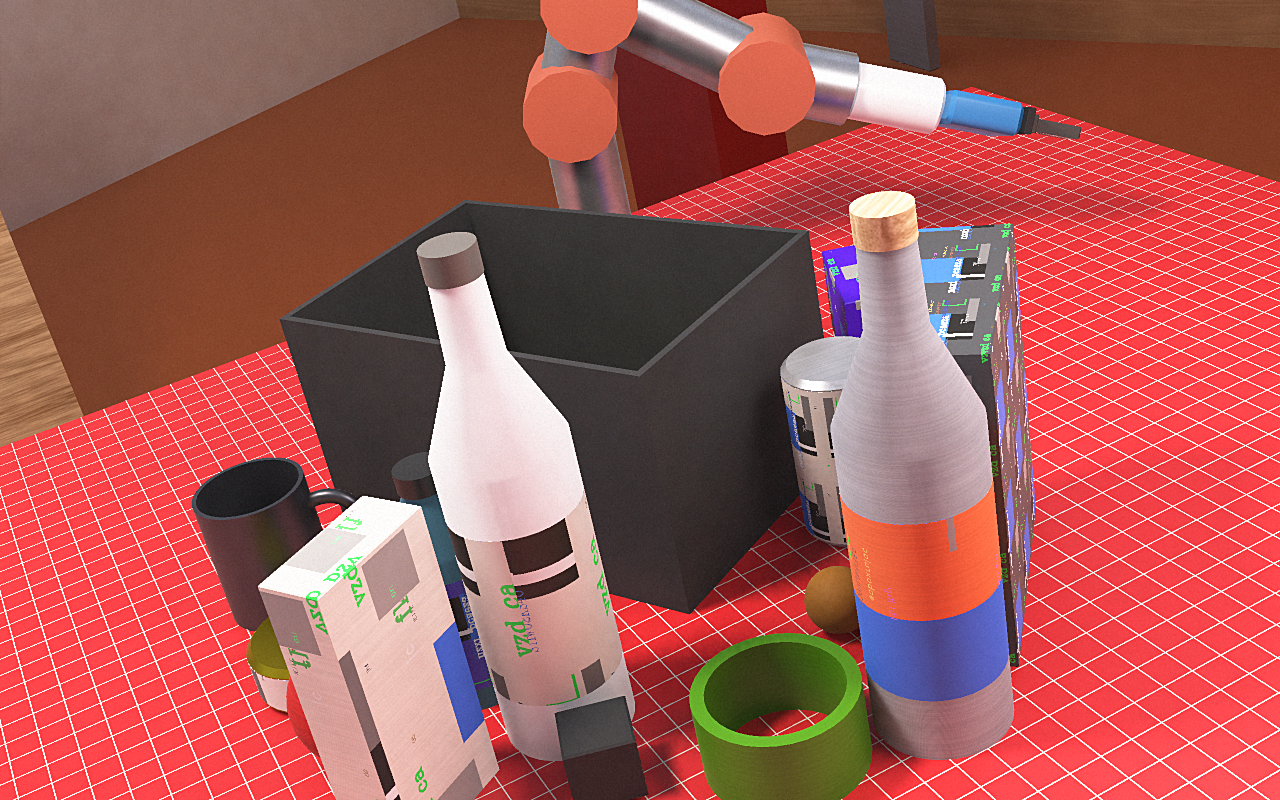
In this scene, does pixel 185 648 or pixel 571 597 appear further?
pixel 185 648

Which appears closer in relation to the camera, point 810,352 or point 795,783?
point 795,783

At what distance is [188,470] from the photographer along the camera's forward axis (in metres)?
1.281

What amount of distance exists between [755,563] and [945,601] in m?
0.248

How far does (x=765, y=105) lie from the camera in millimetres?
1242

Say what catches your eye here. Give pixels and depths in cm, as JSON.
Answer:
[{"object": "box", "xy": [380, 659], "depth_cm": 79.7}, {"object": "bottle", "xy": [919, 509], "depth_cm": 76.2}]

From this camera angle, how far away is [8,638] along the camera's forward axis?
3.646 feet

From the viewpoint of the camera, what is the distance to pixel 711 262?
1.099 metres

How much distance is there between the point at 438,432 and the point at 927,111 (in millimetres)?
608

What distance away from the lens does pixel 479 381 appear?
2.624 feet

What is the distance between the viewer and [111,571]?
1165 mm

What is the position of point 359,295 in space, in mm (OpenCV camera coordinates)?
(-199, -74, 1130)

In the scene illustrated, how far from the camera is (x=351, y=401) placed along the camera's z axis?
107.9 cm

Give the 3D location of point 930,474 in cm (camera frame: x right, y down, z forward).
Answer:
(13.7, 3.5, 75.3)

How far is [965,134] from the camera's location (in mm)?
1605

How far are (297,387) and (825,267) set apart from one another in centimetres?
48.5

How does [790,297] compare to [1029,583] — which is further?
[790,297]

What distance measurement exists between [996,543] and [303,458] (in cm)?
64.3
